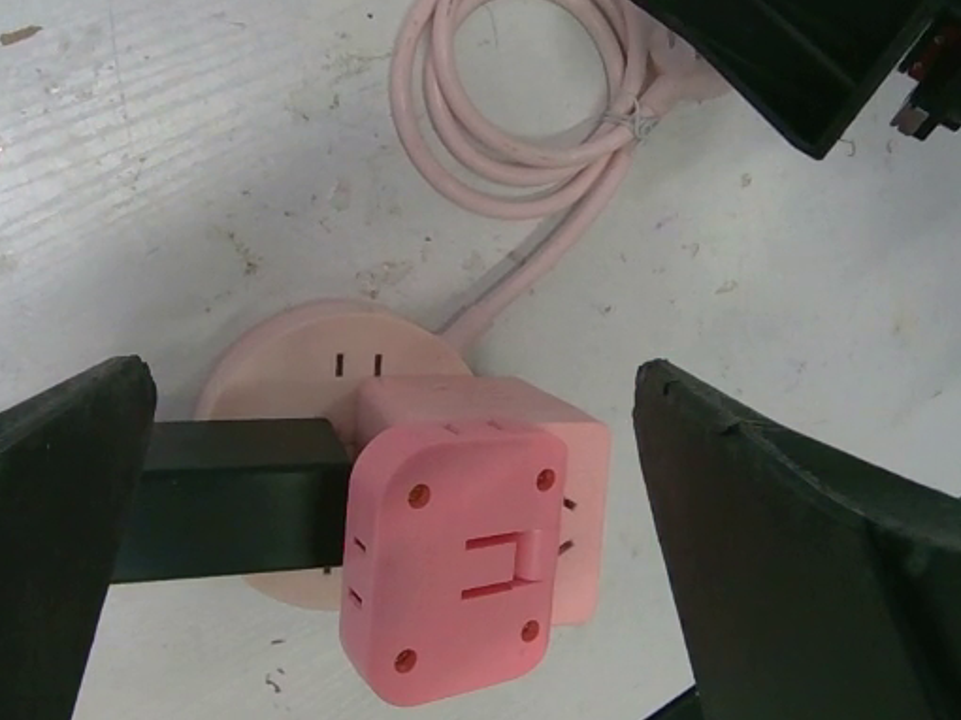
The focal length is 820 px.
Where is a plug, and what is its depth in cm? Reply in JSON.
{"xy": [453, 517], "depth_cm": 18.9}
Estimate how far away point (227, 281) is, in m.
0.277
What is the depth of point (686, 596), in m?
0.120
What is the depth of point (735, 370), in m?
0.344
